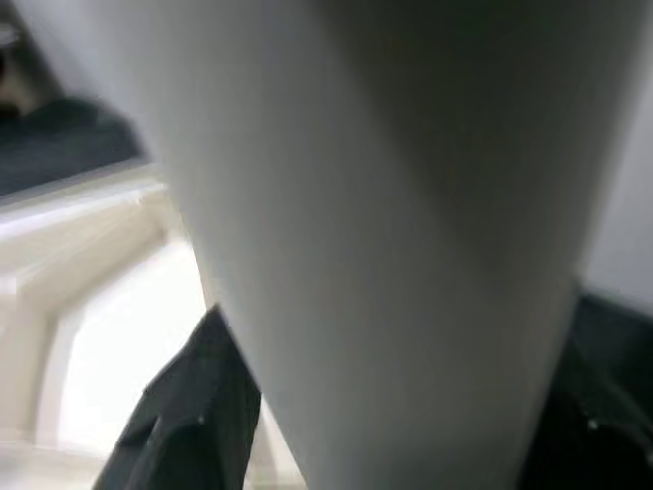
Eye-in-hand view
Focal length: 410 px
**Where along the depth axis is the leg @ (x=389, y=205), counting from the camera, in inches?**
I'd say 1.9 in.

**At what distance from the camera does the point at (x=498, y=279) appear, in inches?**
That's 2.3 in.

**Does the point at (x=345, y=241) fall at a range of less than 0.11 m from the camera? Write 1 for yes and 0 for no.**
1

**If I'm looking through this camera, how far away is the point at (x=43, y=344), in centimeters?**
That's 24.7 cm.

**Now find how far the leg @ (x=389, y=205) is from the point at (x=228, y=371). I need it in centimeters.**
Straight line: 3.9 cm.

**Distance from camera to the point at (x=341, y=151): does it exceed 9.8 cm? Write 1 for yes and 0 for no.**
0

